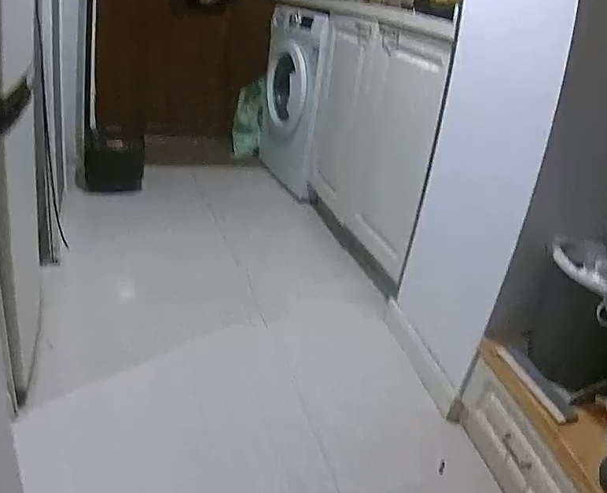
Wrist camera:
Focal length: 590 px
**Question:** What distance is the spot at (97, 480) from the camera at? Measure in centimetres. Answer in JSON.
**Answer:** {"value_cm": 103.5}

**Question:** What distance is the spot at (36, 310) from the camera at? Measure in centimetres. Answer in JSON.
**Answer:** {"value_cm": 139.2}

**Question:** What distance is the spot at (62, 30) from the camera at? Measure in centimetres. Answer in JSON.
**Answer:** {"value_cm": 238.6}

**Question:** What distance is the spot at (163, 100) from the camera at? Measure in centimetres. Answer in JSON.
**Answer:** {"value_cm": 295.5}

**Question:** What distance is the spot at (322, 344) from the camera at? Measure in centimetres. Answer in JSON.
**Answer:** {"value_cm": 161.9}

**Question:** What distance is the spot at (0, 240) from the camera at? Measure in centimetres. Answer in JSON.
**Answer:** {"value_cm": 99.9}

